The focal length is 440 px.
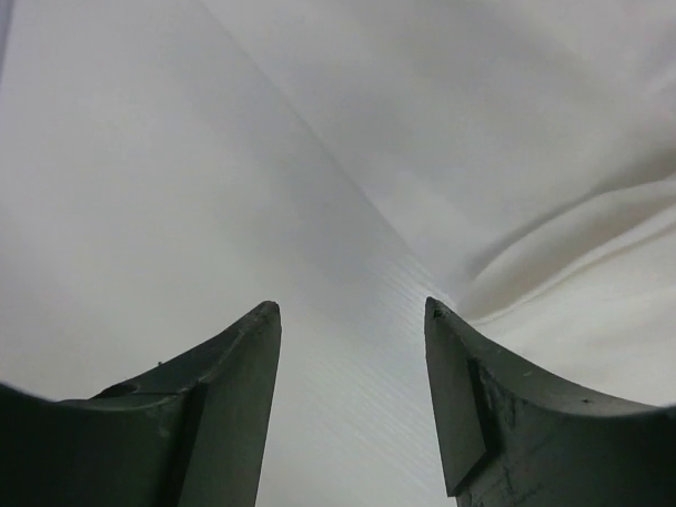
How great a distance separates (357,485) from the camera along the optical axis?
0.26m

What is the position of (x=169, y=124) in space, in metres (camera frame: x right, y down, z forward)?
(-0.086, -0.065, 0.222)

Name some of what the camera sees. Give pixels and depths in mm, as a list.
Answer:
- white cloth (542, 155): 165 mm

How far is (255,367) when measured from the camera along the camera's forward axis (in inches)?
4.40

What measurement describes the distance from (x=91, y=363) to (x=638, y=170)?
1.152ft

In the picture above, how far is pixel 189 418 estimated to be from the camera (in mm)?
69

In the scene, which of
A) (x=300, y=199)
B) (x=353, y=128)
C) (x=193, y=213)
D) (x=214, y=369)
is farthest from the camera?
(x=193, y=213)

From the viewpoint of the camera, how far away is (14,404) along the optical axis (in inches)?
1.53

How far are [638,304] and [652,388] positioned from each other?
4.0 centimetres

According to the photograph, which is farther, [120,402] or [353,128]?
[353,128]

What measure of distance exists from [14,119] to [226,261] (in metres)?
0.16

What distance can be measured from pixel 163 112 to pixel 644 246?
0.737 ft

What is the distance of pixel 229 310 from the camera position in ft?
0.82

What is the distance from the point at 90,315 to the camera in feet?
0.98

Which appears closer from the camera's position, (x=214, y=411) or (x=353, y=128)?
(x=214, y=411)

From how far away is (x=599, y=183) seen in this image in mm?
161

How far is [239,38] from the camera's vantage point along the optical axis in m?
0.19

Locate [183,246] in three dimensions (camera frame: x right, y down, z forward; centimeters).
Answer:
(-8.7, -0.4, 24.7)
